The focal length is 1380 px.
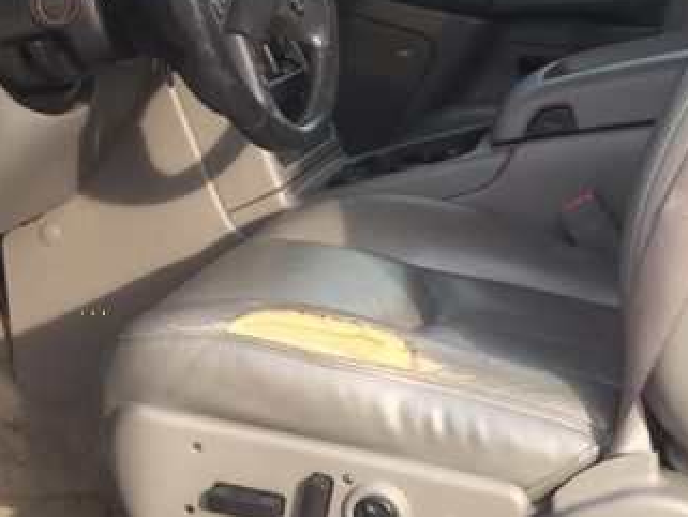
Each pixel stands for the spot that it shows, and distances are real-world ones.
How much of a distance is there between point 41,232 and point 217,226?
28 centimetres

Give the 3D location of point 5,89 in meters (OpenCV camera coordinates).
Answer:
(-0.44, -0.22, 1.88)

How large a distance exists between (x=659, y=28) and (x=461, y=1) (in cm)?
54

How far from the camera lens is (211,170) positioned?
228cm

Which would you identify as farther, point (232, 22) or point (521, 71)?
point (521, 71)

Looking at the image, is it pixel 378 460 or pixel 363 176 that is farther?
pixel 363 176

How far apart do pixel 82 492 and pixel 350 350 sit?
3.20 ft

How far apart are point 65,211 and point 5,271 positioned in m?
0.14

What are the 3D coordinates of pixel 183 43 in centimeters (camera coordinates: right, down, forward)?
(-19, -25, 164)

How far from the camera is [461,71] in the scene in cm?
338

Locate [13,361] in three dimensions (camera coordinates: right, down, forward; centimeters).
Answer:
(-53, 17, 233)

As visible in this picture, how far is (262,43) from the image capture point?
6.13 ft

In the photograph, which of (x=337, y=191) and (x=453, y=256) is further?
(x=337, y=191)

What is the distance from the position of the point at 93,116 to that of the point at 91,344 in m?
0.39

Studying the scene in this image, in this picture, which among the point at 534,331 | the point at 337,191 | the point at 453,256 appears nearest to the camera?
the point at 534,331

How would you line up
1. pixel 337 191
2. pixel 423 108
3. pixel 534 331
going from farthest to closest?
1. pixel 423 108
2. pixel 337 191
3. pixel 534 331

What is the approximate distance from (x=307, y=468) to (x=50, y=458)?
1002 millimetres

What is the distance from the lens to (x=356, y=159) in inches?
106

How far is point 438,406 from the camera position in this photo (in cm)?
136

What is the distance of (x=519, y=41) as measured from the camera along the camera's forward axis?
3.36 m

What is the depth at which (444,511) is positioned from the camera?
4.45 ft

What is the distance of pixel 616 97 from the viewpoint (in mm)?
2226

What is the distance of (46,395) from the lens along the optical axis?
2.32m
